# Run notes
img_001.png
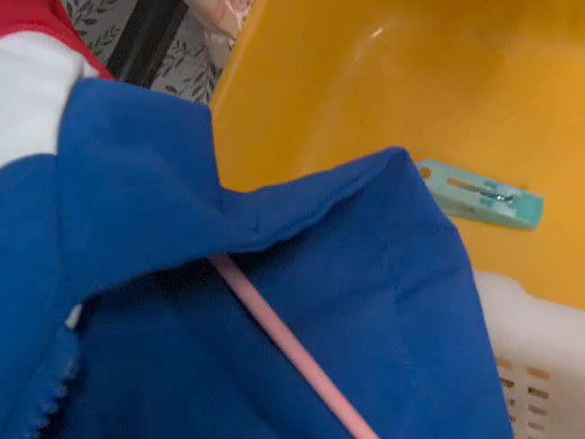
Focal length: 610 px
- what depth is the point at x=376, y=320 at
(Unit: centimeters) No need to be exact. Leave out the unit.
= 15
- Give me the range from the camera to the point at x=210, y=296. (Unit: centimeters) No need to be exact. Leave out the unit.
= 17
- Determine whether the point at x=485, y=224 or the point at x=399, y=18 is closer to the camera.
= point at x=485, y=224
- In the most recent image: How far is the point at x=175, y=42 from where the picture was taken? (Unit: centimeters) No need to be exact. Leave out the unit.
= 38
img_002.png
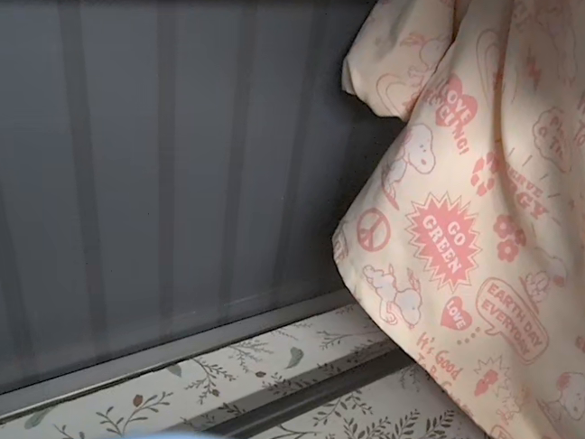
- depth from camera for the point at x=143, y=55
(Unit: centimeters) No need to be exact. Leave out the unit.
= 43
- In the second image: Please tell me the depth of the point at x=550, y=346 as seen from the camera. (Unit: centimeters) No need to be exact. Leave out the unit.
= 44
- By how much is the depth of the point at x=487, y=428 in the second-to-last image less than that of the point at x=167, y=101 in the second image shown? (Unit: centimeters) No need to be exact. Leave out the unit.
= 32
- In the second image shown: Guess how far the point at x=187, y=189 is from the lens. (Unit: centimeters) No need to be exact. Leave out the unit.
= 50
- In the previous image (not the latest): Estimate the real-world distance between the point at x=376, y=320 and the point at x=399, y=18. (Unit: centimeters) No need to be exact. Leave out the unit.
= 20
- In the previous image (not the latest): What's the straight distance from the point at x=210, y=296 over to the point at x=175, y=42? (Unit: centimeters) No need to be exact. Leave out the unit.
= 24
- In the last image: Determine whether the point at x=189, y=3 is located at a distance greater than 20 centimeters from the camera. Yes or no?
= Yes.
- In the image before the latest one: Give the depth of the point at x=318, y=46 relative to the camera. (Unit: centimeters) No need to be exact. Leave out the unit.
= 30
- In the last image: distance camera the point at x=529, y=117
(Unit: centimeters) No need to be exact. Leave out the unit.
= 42
